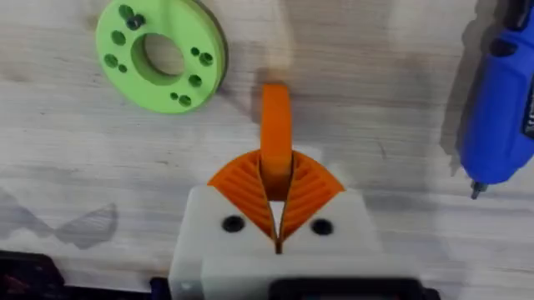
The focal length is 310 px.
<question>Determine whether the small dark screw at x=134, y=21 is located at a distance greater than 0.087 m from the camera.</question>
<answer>Yes.</answer>
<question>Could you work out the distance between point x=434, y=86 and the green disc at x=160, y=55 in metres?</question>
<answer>Approximately 0.211 m.</answer>
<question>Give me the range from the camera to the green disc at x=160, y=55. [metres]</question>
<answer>Approximately 0.233 m.</answer>
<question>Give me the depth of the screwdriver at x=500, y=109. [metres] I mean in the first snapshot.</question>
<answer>Approximately 0.199 m.</answer>
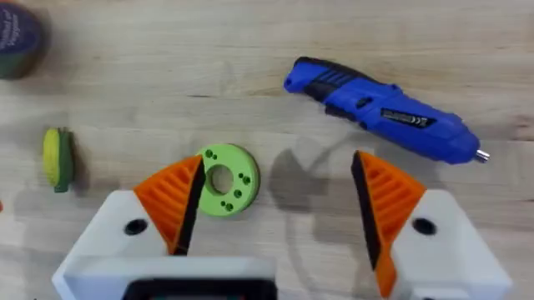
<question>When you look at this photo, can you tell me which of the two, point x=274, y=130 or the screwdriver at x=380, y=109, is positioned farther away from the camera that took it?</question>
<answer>Point x=274, y=130.</answer>
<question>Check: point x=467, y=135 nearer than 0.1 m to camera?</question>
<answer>No.</answer>
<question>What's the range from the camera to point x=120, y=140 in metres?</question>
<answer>Approximately 0.427 m.</answer>
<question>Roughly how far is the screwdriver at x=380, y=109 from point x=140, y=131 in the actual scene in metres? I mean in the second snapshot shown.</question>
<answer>Approximately 0.311 m.</answer>
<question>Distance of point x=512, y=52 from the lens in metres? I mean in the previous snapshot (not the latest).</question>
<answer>Approximately 0.182 m.</answer>
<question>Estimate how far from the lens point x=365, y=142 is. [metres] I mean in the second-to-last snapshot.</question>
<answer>Approximately 0.265 m.</answer>
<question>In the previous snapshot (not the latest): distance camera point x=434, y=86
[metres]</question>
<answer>Approximately 0.232 m.</answer>
